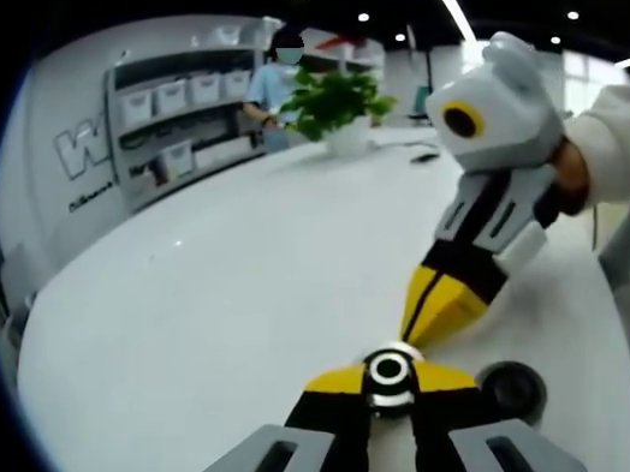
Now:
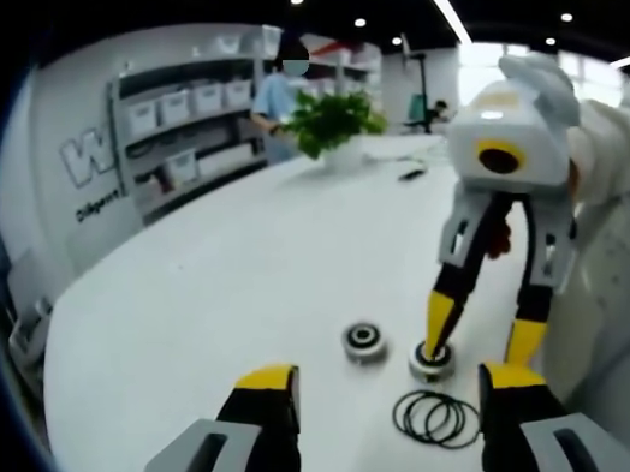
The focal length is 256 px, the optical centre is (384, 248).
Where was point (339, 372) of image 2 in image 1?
hidden
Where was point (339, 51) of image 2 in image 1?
[342, 45]
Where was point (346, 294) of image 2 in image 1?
[354, 296]
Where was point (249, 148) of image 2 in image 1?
[248, 141]
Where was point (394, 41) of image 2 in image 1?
[398, 37]
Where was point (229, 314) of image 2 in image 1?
[189, 319]
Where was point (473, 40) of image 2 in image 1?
[477, 37]
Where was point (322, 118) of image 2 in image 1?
[325, 95]
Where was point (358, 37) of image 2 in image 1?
[361, 32]
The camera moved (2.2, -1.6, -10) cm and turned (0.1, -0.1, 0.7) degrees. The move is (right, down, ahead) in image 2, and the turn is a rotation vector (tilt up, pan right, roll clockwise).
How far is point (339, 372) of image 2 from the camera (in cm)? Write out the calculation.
Same point in image 1: hidden, so can't triangulate
Depth by eye ≈ 21.0 cm
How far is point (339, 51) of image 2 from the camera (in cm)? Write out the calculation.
Same point in image 1: (342, 45)
Lens distortion: too large to triangulate
Depth by eye ≈ 287.9 cm
